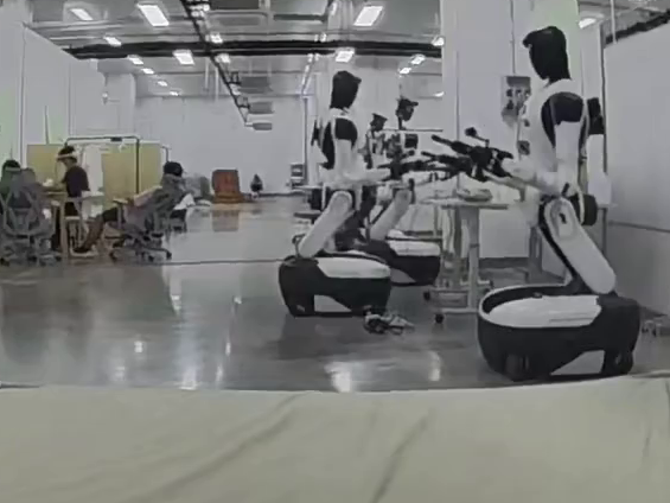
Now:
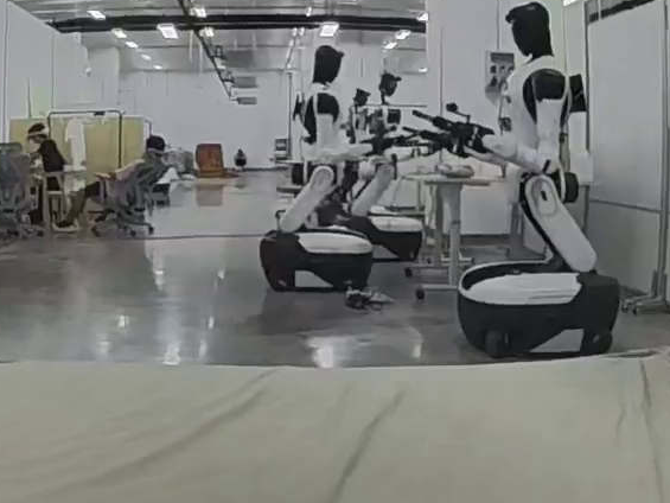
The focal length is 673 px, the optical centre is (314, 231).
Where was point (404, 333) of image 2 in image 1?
[424, 357]
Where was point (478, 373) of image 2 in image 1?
[503, 395]
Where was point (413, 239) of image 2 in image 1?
[431, 263]
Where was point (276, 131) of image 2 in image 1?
[293, 156]
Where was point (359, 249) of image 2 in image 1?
[378, 274]
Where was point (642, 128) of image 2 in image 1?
[659, 150]
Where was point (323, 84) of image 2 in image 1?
[340, 110]
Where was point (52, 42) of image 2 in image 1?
[69, 68]
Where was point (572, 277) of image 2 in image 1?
[592, 299]
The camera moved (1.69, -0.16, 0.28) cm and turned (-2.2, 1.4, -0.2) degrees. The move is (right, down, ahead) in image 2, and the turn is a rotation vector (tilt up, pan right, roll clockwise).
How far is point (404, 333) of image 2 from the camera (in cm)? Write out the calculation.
Match in image 1: (424, 357)
Lens distortion: small
With the camera's turn undone = (424, 357) rotated by (2.2, -1.4, 0.2) degrees = (406, 330)
Shift in y = 330 - 333 = -3 px, too small to triangulate
Depth ~ 331.4 cm
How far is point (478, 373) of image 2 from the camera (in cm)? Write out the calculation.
Match in image 1: (503, 395)
Lens distortion: too large to triangulate
Depth ~ 122.7 cm
